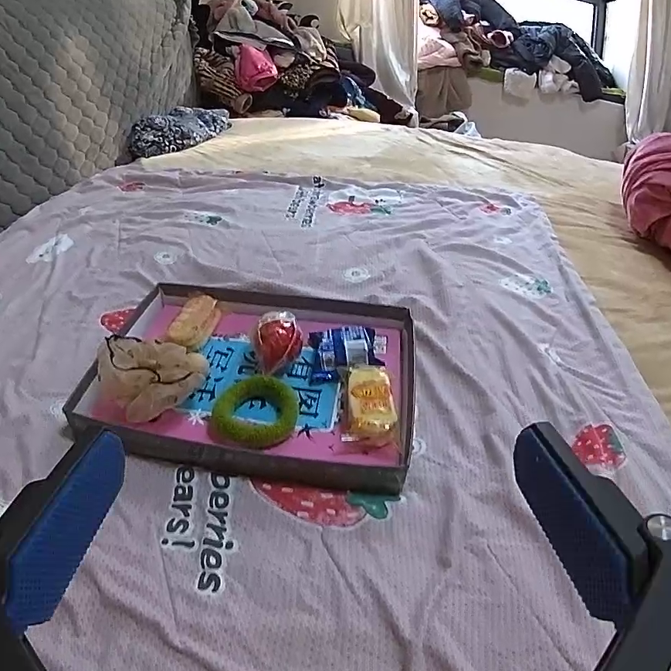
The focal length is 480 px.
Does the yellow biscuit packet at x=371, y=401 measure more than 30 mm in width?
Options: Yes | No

Yes

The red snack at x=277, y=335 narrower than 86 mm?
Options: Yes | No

Yes

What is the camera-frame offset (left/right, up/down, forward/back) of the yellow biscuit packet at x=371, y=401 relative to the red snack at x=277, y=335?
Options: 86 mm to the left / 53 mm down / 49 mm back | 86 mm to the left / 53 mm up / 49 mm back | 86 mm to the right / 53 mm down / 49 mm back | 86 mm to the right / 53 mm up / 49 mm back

86 mm to the right / 53 mm down / 49 mm back

